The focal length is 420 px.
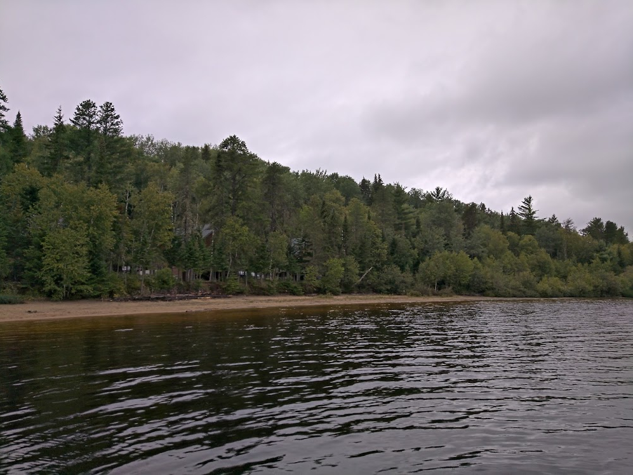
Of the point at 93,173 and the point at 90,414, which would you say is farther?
the point at 93,173

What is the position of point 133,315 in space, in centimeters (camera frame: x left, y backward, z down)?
(1851, -4279, 794)

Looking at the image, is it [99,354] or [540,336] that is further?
[540,336]

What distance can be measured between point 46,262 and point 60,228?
4.78m

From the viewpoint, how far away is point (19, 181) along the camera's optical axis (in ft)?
175

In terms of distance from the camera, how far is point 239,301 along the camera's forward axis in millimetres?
59395

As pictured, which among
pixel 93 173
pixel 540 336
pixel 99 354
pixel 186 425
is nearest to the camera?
pixel 186 425

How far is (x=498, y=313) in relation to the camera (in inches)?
2063

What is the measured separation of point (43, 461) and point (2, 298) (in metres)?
44.6

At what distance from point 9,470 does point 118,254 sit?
54.6 meters

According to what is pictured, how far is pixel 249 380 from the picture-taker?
1625 cm

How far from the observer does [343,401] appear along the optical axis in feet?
45.4

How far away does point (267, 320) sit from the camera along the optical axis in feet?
129

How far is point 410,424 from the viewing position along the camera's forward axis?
38.2 feet

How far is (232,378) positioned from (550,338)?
23763mm

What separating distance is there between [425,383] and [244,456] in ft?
29.9

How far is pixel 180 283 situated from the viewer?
210ft

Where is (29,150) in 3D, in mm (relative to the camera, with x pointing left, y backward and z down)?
(53979, -79516, -16282)

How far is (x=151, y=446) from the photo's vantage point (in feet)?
32.0

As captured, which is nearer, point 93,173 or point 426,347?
point 426,347

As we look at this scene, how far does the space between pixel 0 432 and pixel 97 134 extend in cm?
6648

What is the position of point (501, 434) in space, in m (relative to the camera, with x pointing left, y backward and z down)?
(-4.81, -10.99, 5.10)

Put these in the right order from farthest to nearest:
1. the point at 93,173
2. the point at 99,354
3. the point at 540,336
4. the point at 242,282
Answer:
the point at 242,282
the point at 93,173
the point at 540,336
the point at 99,354
